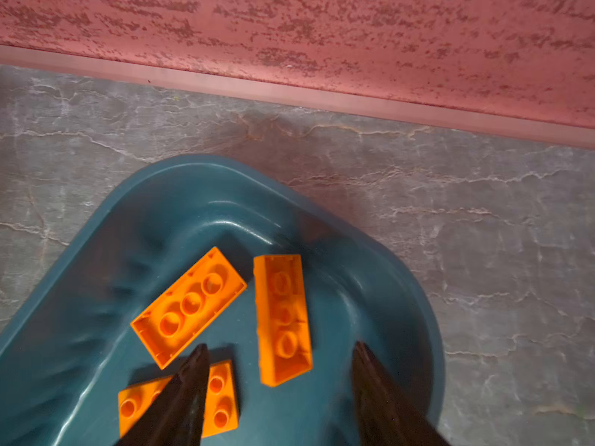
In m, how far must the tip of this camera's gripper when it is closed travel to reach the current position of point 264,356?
0.060

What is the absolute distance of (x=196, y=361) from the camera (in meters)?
0.083

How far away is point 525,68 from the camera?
7.87 inches

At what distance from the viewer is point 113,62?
20.8cm

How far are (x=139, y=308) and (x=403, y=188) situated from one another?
7.94 inches

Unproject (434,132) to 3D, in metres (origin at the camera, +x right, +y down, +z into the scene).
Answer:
(0.111, -0.070, 0.214)

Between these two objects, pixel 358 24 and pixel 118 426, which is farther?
pixel 358 24

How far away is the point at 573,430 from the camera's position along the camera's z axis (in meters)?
0.177

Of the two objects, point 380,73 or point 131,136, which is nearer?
point 131,136

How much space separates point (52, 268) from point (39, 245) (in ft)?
0.313

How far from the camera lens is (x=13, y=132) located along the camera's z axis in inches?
6.70

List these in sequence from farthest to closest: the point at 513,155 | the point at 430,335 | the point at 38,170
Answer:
the point at 513,155 > the point at 38,170 > the point at 430,335

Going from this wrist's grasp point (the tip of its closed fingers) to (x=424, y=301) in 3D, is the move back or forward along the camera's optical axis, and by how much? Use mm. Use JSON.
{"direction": "forward", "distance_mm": 20}

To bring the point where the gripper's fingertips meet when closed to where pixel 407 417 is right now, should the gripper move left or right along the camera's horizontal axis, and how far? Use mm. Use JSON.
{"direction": "right", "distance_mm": 35}

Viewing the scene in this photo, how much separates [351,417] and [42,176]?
253 mm

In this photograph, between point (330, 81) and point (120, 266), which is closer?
point (120, 266)

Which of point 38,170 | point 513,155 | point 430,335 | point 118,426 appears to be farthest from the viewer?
point 513,155

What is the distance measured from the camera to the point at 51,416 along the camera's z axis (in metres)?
0.129

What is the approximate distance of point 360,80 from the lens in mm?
219

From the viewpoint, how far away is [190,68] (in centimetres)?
21.8

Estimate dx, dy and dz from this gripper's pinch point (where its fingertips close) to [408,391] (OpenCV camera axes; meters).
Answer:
(0.058, 0.022, 0.023)

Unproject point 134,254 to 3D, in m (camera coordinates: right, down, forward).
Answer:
(-0.092, 0.016, 0.134)

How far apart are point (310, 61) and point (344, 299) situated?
0.175 meters

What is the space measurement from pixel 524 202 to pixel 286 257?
192mm

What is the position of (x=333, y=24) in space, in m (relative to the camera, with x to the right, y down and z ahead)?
(0.024, -0.129, 0.173)

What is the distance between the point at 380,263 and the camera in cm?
11.9

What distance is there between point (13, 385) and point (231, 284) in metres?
0.103
